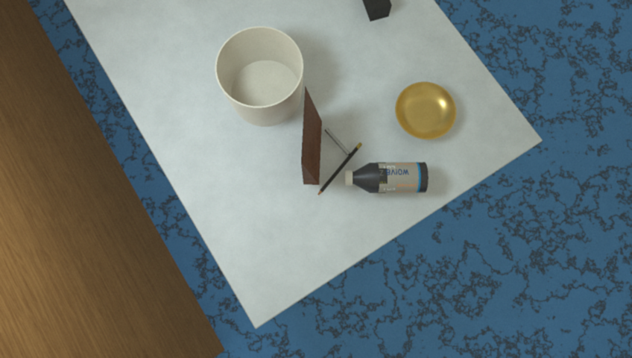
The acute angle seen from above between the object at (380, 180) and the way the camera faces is 88 deg.
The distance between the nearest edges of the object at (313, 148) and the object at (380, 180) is 2.1 in.
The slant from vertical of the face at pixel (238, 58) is 4 deg.
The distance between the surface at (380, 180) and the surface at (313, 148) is 5.8 in.
